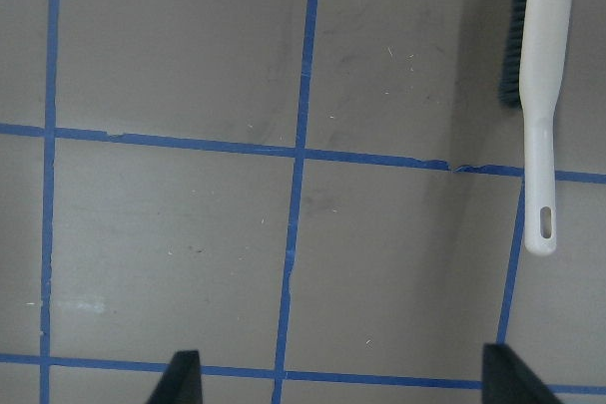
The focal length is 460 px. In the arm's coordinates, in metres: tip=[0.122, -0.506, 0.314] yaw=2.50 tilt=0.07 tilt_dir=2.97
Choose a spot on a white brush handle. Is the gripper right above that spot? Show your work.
White brush handle: pixel (548, 2)
Going straight down, the gripper lands at: (299, 225)
Offset right in the picture ≈ 0.217 m
Offset up in the picture ≈ 0.199 m
Picture right, in the arm's axes = (cos(yaw), sin(yaw)) = (cos(2.50), sin(2.50)) = (-0.801, 0.598)
Picture up, in the arm's axes = (-sin(yaw), cos(yaw)) = (-0.598, -0.801)
Move = offset right × picture right + offset up × picture up = 0.217 × (-0.801, 0.598) + 0.199 × (-0.598, -0.801) = (-0.293, -0.030) m
New position = tip + move = (0.122, -0.506) + (-0.293, -0.030) = (-0.171, -0.536) m
Length of the move = √((-0.293)² + (-0.030)²) = 0.295 m
Lined up (within 0.02 m)? 0.295 ≥ 0.02, so no
